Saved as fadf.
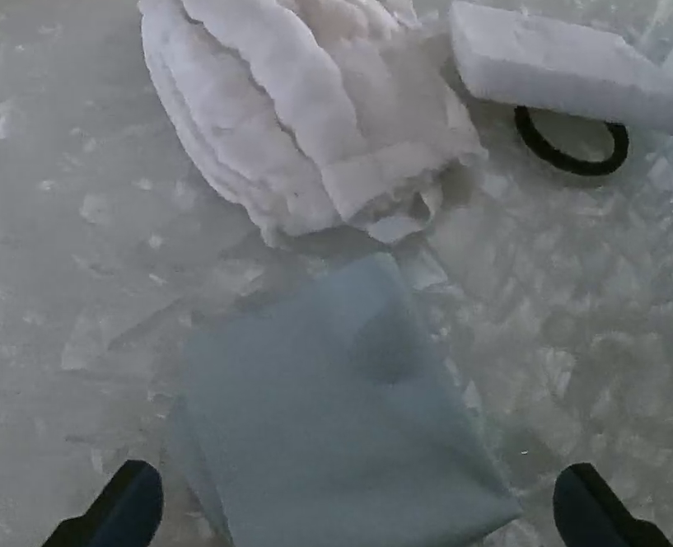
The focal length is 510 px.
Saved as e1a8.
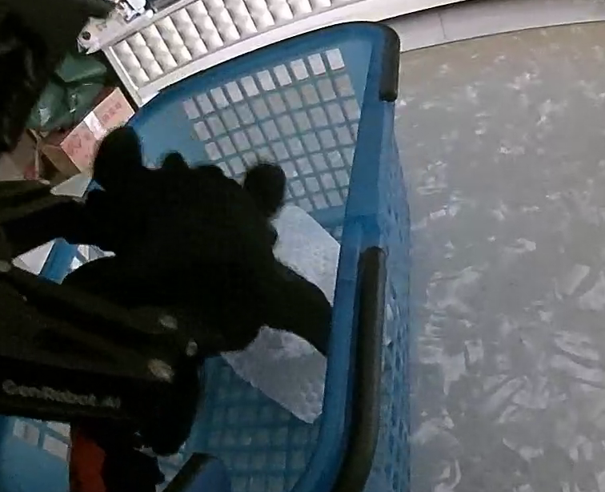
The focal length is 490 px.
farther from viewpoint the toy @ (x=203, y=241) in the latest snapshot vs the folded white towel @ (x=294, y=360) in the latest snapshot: the folded white towel
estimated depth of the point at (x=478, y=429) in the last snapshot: 0.209 m
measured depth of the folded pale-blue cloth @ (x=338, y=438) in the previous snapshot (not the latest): 0.129 m
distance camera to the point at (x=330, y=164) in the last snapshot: 0.312 m
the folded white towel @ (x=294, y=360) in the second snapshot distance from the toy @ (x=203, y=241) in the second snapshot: 0.097 m
